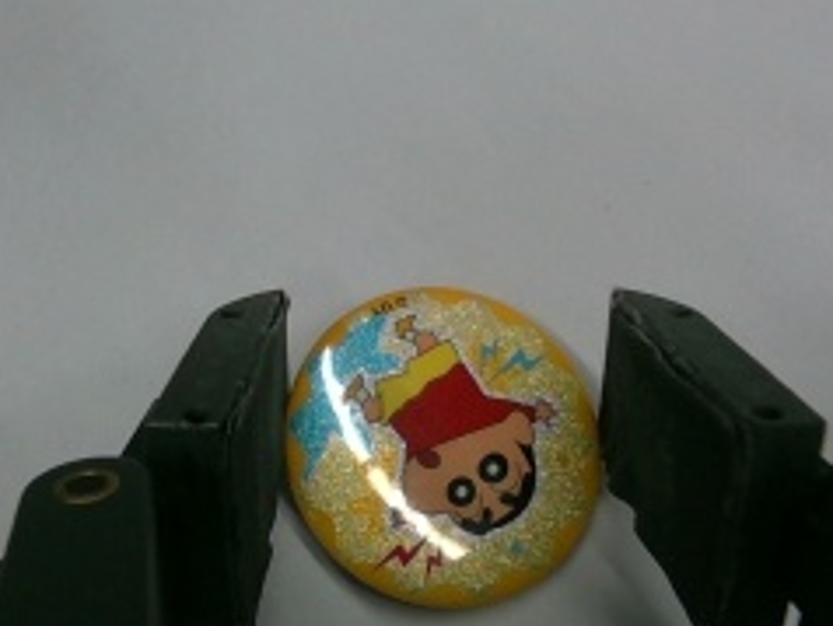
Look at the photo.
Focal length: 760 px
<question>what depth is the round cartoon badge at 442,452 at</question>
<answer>Its depth is about 3.4 in.</answer>
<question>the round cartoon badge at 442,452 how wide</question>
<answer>The round cartoon badge at 442,452: about 1.4 in.</answer>
